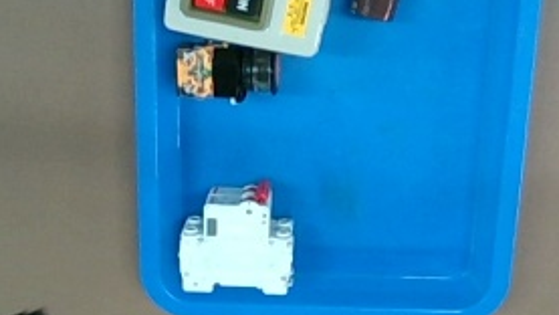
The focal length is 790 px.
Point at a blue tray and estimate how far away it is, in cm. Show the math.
Pixel: (388, 142)
Edges: (136, 74), (531, 89)
Apparent size = √((531 - 136)² + (89 - 74)²) = 395 px
Physical size ≈ 26.2 cm
Distance from the camera = focal length · physical size / apparent size = 790 · 26.2 / 395 = 52.4 cm
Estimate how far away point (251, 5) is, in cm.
47.8
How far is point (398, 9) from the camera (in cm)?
53.4
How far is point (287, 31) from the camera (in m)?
0.48
